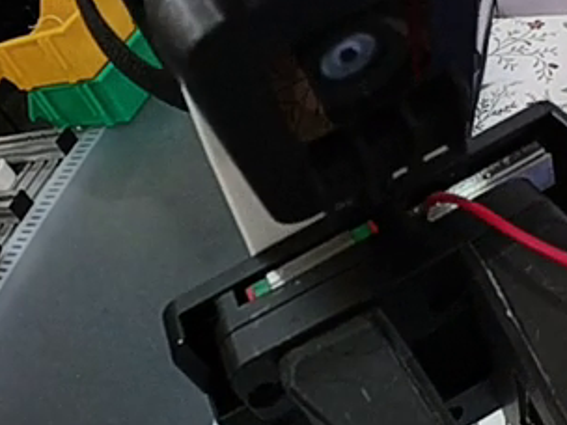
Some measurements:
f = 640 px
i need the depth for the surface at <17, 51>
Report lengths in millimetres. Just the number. 707
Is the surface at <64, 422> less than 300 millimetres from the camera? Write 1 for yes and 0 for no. 0
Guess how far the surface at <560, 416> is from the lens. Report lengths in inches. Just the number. 3.7
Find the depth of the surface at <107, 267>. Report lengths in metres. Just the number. 0.597
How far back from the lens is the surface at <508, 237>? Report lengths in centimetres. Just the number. 11.2
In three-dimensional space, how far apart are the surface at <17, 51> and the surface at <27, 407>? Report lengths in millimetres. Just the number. 425
